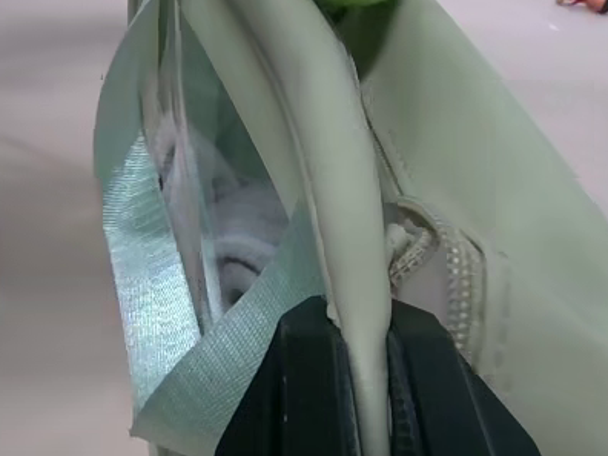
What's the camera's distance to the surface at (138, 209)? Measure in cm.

Roughly 19.0 centimeters.

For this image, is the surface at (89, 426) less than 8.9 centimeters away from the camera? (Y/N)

N

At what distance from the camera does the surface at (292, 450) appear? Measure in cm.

About 6.1 centimeters from the camera.

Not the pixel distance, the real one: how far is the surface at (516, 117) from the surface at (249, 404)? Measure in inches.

Around 3.3 inches.

